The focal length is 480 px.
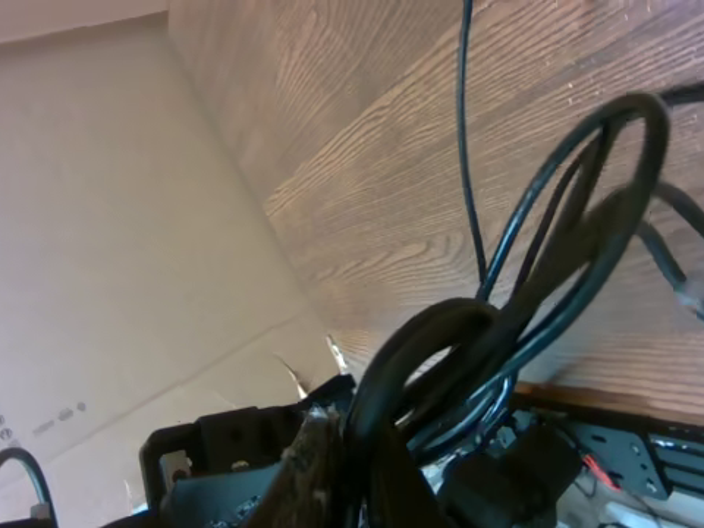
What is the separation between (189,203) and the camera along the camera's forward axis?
2.995 feet

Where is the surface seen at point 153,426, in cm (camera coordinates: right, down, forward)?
(-35.2, 28.8, 85.2)

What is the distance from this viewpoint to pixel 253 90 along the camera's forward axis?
727mm

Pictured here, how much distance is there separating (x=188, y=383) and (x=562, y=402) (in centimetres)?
66.1

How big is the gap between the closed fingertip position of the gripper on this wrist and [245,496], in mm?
77

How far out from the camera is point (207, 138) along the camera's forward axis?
937mm

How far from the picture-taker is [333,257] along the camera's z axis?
776 mm

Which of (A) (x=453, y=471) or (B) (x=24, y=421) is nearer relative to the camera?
(A) (x=453, y=471)

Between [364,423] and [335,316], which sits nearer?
[364,423]

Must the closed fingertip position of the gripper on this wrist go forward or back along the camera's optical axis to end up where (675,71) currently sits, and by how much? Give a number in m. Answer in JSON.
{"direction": "forward", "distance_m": 0.174}

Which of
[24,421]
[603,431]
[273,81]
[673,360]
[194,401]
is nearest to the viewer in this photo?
[673,360]

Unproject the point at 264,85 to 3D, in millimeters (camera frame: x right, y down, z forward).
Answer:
(-125, -258, 688)

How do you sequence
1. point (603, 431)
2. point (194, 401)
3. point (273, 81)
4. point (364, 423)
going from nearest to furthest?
point (364, 423) < point (603, 431) < point (273, 81) < point (194, 401)

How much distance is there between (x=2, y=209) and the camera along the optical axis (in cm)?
78.4

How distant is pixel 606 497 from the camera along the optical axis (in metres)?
0.48

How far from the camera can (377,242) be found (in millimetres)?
639

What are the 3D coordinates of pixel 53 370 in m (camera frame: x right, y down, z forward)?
(-0.491, 0.175, 0.792)

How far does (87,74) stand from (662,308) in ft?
3.11

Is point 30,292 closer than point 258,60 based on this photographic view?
No

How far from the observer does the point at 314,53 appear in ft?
1.81

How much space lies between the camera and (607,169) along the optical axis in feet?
1.09

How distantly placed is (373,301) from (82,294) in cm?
50.0

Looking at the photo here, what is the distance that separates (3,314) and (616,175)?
2.877 ft

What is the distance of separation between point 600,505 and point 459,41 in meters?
0.48

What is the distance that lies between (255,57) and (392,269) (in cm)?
35.3

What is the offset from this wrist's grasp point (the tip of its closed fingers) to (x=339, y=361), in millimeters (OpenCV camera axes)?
(-27, 170, 908)

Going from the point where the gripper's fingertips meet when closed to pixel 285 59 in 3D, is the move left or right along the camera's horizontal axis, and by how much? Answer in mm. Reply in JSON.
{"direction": "left", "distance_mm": 87}
